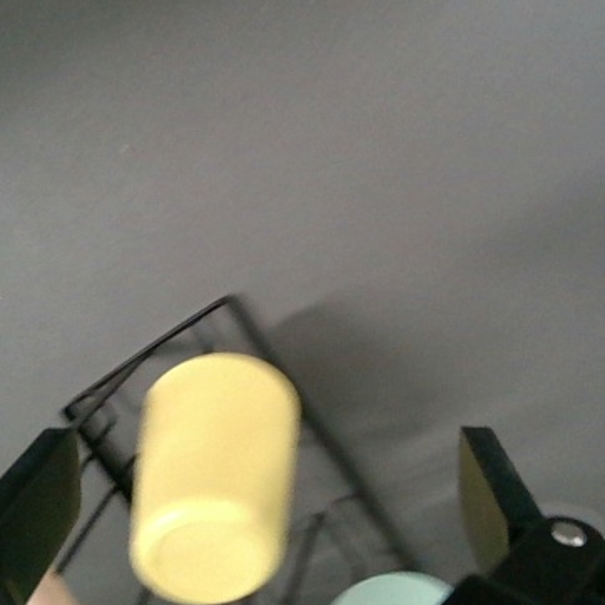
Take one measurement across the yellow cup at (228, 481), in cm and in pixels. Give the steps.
True size ≈ 6.9 cm
Opposite edges: (135, 472), (293, 488)
Apparent size = √((293 - 135)² + (488 - 472)²) = 159 px
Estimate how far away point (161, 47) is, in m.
0.375
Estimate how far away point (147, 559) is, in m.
0.249
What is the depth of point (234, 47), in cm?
37.0
